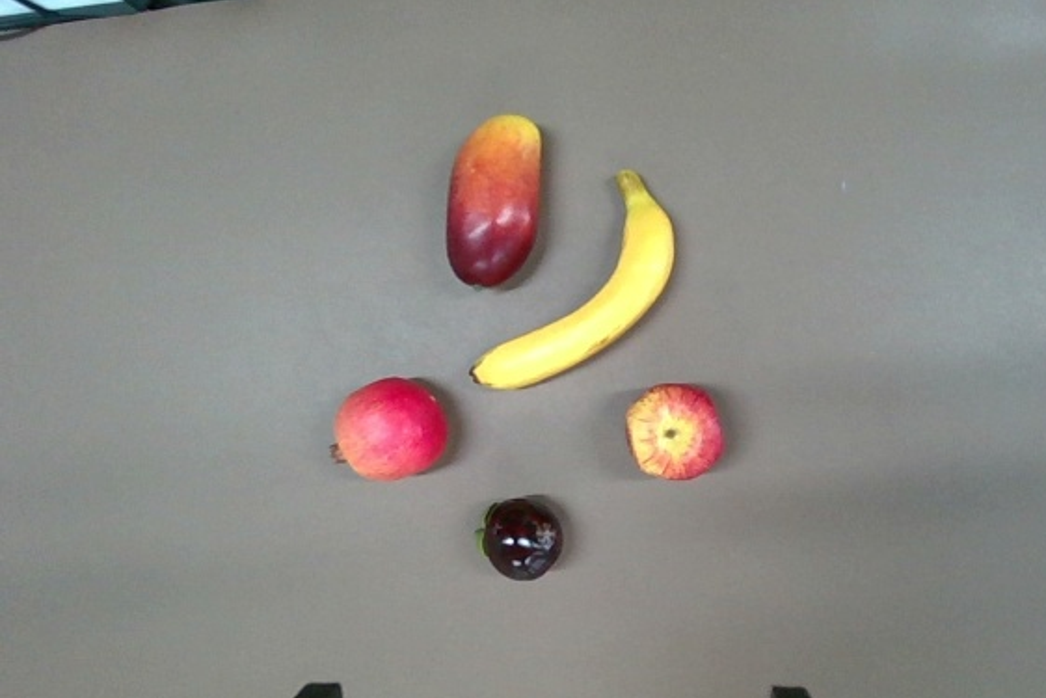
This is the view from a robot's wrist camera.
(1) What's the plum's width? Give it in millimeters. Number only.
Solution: 60
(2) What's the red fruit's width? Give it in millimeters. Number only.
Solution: 81
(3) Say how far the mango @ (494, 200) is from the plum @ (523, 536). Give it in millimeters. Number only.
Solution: 237
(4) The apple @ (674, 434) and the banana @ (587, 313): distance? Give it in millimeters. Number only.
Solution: 108
